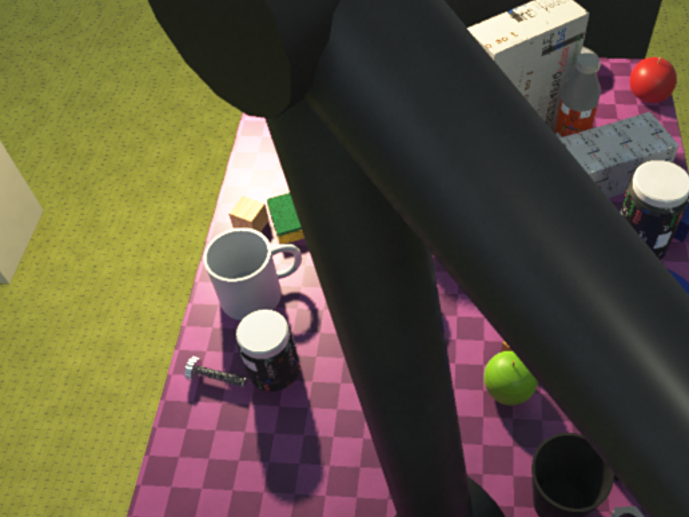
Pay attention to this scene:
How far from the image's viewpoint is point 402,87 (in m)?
0.253

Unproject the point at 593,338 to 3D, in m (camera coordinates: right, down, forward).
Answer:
(0.084, 0.027, 0.247)

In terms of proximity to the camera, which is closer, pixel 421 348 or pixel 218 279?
pixel 421 348

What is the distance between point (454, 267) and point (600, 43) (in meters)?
1.300

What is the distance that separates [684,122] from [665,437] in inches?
98.61

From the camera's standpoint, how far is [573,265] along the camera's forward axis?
24.6 cm

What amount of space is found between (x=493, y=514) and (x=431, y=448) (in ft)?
0.632

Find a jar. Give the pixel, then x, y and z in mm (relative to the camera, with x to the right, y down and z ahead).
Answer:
(269,350), at (-84, 104, 863)

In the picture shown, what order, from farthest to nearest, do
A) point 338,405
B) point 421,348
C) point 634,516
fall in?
point 338,405 > point 634,516 > point 421,348

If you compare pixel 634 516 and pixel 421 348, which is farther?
pixel 634 516

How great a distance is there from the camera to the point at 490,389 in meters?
0.873

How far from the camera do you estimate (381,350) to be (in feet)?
1.368

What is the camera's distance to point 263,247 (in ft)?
3.246

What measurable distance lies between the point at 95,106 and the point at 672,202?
226.8 centimetres

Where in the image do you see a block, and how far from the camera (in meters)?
(249, 214), 1.064 meters

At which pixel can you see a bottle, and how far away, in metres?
(578, 98), 1.029 metres

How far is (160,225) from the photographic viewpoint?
237.0 centimetres

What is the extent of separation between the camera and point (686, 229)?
3.268ft

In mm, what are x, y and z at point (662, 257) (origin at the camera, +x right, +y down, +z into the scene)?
(435, -2, 995)

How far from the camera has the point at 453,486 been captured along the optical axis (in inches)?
21.89
